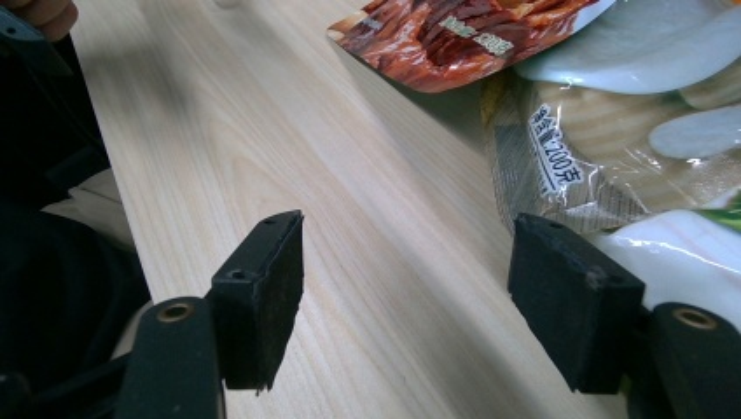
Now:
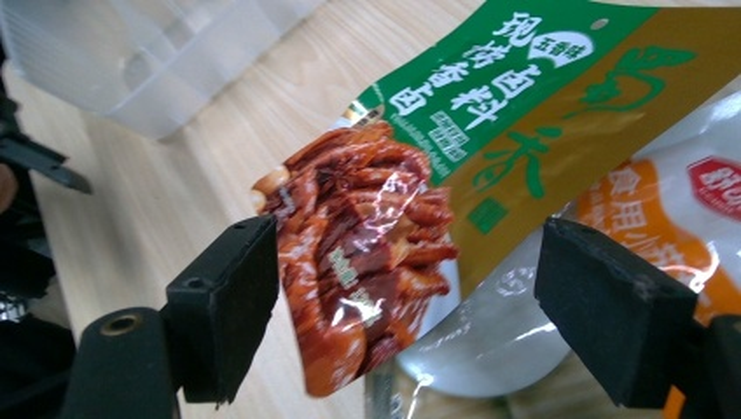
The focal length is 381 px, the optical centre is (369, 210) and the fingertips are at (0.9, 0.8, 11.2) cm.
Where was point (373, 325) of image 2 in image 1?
[505, 53]
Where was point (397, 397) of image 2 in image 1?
[543, 107]
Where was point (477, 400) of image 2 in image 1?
[647, 96]
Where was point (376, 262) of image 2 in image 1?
[497, 20]
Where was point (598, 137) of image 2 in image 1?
out of view
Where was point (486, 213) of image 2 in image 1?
out of view
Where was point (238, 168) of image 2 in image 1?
[310, 18]
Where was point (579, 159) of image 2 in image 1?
out of view
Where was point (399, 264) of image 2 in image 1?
[525, 15]
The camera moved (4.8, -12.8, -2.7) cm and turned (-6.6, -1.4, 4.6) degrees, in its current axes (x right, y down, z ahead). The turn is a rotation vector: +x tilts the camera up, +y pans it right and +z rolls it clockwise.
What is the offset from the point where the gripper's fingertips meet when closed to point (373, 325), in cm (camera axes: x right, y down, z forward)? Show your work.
In image 1: (505, 53)
Lens distortion: small
Without the rotation = (505, 53) rotated by (6.6, 1.4, -4.6) degrees = (508, -15)
Parallax in y = -15 − 325 = -340 px
Pixels from centre = -15 − 210 = -225 px
Depth = (focal length × move down − pixels from centre × move ahead) / parallax = (381 × (-12.8) − (-225) × (-2.7)) / (-340) = (-4876.8 − 607.5) / (-340) = -5484.3 / (-340) = 16.1 cm
Right of the camera = (x − centre x) × depth / focal length = (373 − 369) × 16.1 / 381 = 0.2 cm
Down from the camera = (y − centre y) × depth / focal length = (325 − 210) × 16.1 / 381 = 4.9 cm
Offset = (right, down, depth) − fingertips = (0.2, 4.9, 16.1) − (0.9, 0.8, 11.2) = (-0.7, 4.1, 4.9) cm
Between the fingers? no
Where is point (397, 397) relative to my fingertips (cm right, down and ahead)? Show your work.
In image 1: (543, 107)
Lens distortion: small
Without the rotation = (543, 107) rotated by (6.6, 1.4, -4.6) degrees = (551, 42)
Parallax in y = 42 − 397 = -355 px
Pixels from centre = 42 − 210 = -168 px
Depth = (focal length × move down − pixels from centre × move ahead) / parallax = (381 × (-12.8) − (-168) × (-2.7)) / (-355) = (-4876.8 − 453.6) / (-355) = -5330.4 / (-355) = 15.0 cm
Right of the camera = (x − centre x) × depth / focal length = (397 − 369) × 15.0 / 381 = 1.1 cm
Down from the camera = (y − centre y) × depth / focal length = (397 − 210) × 15.0 / 381 = 7.4 cm
Offset = (right, down, depth) − fingertips = (1.1, 7.4, 15.0) − (0.9, 0.8, 11.2) = (0.2, 6.6, 3.8) cm
Between the fingers? no
